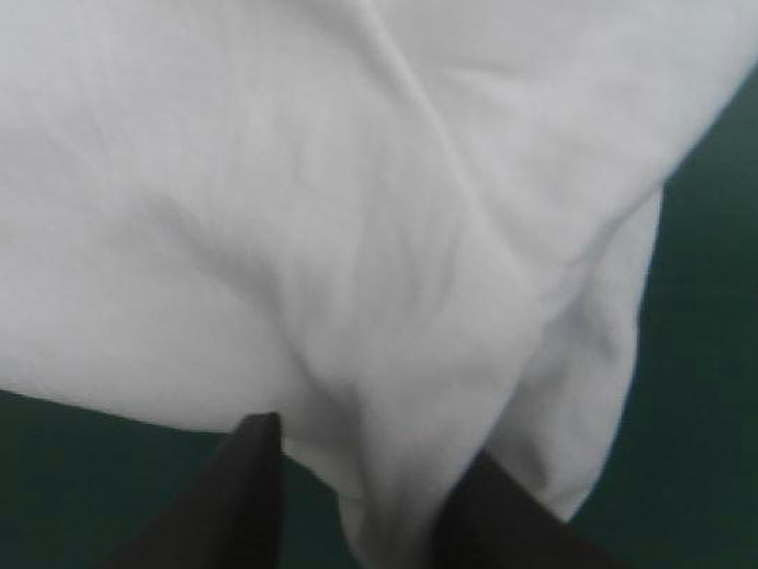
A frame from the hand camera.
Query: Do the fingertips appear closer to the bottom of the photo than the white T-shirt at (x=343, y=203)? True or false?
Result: true
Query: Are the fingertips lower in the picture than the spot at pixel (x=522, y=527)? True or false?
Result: false
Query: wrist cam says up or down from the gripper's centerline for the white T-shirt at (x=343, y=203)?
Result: up
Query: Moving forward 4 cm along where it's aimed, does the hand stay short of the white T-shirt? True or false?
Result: false
